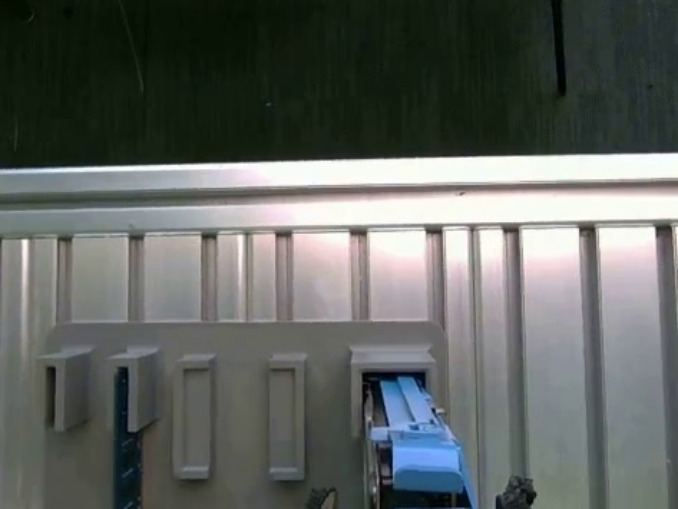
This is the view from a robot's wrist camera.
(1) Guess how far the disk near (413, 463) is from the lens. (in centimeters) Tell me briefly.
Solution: Seen from the camera, the disk near (413, 463) lies at a depth of 14 cm.
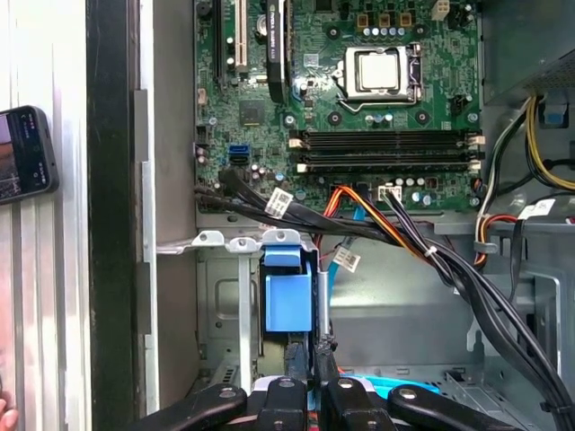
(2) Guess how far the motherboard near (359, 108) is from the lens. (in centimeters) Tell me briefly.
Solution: Seen from the camera, the motherboard near (359, 108) lies at a depth of 30 cm.
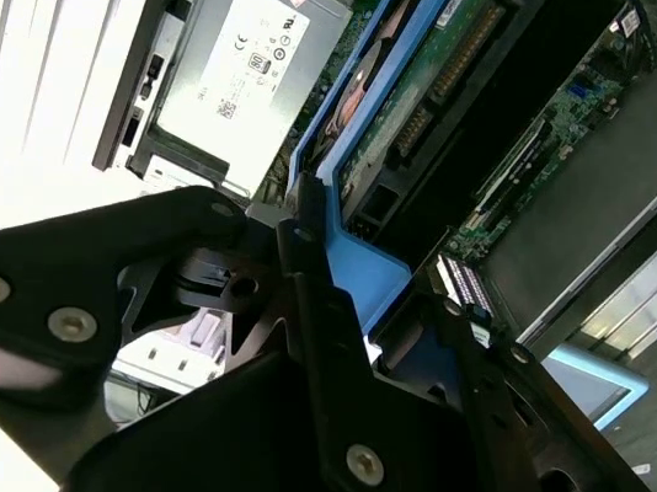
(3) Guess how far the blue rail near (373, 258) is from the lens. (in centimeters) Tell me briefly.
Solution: Seen from the camera, the blue rail near (373, 258) lies at a depth of 13 cm.
